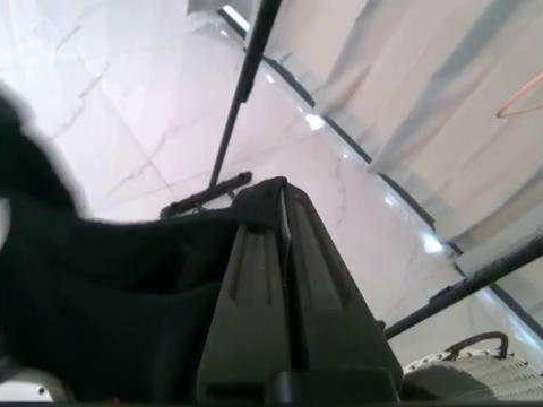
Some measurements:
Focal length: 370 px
[request] Could you check which is nearer to the camera, the spot at <428, 329> or the spot at <74, 44>?
[reply] the spot at <428, 329>
[request] Determine whether the spot at <523, 291> or the spot at <135, 25> is closer to the camera.
[reply] the spot at <523, 291>
[request] From where this photo was taken, how far away is the spot at <518, 320>?
[reply] 1.48 m
[request] Could you tell me how far apart the spot at <163, 95> and the spot at <523, 291> really are?
[reply] 1.67 m
